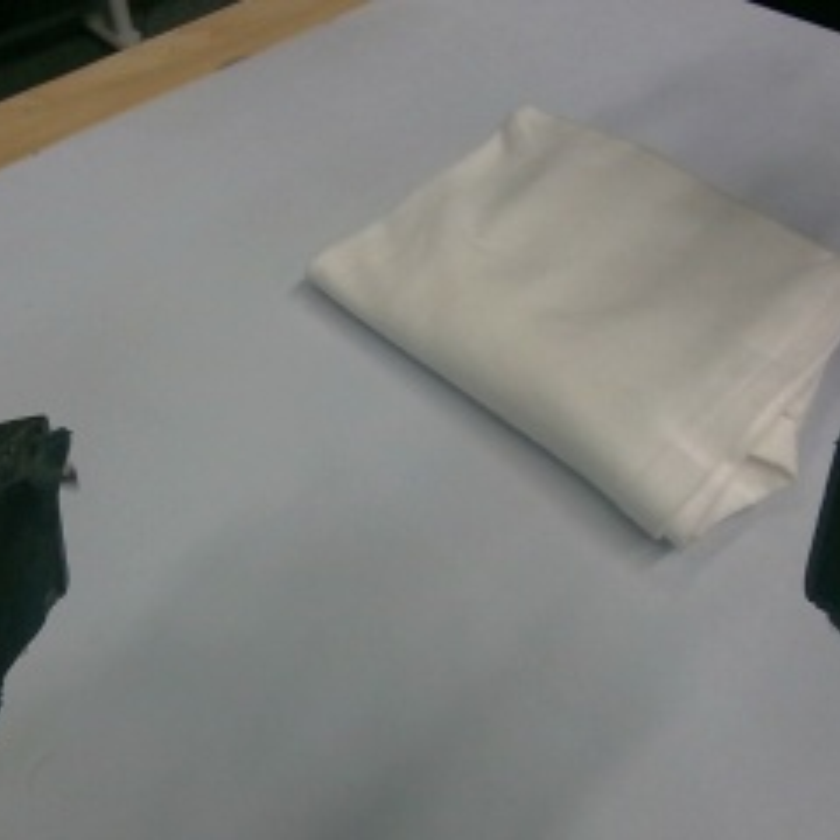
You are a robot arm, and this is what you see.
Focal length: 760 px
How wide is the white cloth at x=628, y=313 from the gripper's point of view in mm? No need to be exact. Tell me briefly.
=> For the white cloth at x=628, y=313, the width is 169 mm.
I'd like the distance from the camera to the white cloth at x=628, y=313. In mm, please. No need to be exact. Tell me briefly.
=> Relative to the camera, the white cloth at x=628, y=313 sits at a depth of 268 mm.
